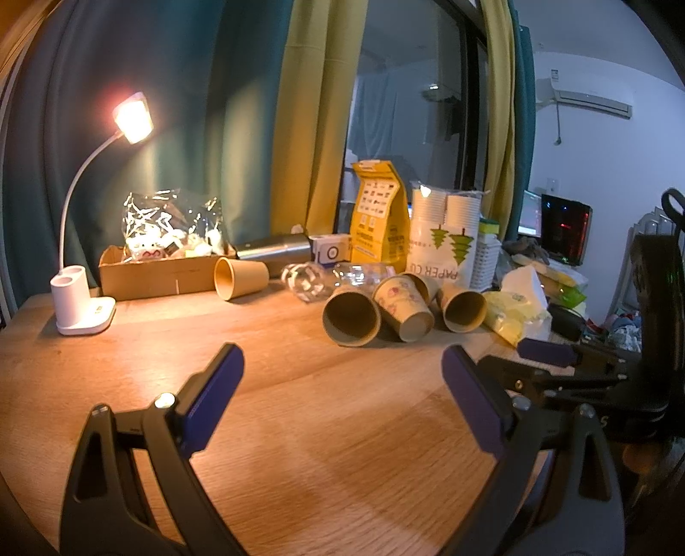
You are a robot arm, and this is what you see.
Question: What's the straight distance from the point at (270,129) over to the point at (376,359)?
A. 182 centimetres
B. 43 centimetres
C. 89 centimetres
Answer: B

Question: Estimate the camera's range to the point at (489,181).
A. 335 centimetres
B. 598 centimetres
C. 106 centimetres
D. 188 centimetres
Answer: C

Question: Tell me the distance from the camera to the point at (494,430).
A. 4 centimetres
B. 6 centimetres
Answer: B

